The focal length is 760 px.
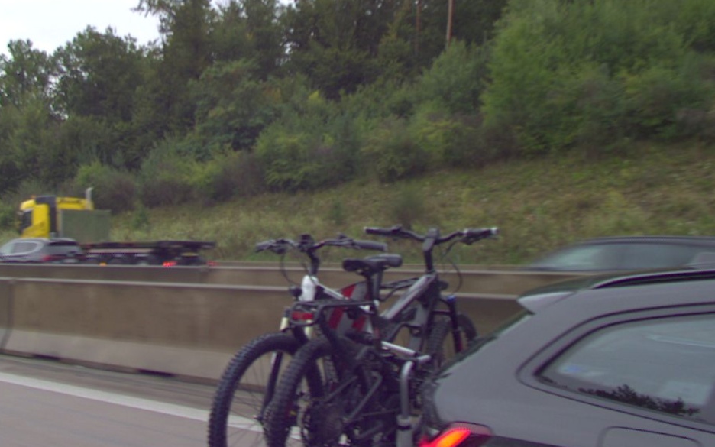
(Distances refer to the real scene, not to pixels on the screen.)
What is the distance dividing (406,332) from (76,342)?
7.16m

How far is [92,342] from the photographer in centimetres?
890

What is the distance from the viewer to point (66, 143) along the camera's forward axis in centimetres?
7183

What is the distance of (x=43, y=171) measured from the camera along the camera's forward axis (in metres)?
72.0

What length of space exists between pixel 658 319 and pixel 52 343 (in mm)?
8382

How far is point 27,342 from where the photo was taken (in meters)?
9.45

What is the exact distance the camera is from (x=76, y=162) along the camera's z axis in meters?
72.7

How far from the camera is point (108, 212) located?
27.2 meters

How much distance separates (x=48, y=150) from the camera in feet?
232

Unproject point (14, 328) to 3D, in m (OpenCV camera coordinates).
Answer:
(-4.63, 1.39, 9.67)

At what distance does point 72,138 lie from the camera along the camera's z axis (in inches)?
2911

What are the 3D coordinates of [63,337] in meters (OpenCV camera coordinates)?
(-3.74, 1.41, 9.18)

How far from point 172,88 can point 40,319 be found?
68.2m

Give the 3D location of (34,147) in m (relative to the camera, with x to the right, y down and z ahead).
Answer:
(-33.21, -7.76, 74.15)

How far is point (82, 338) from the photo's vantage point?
29.6 feet
